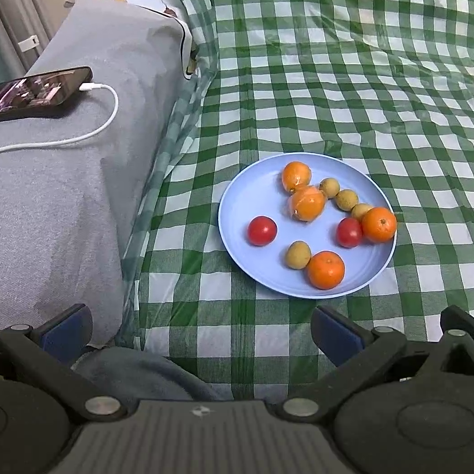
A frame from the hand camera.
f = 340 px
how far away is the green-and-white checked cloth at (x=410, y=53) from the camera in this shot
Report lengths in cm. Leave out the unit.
52.9
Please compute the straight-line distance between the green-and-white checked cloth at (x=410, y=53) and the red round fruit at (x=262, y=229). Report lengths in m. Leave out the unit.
0.545
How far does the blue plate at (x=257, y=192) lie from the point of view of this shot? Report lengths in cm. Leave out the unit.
39.1
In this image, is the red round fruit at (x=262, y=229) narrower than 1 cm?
No
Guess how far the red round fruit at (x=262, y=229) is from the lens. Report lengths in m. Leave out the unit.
0.342
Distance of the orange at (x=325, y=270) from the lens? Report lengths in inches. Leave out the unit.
11.9
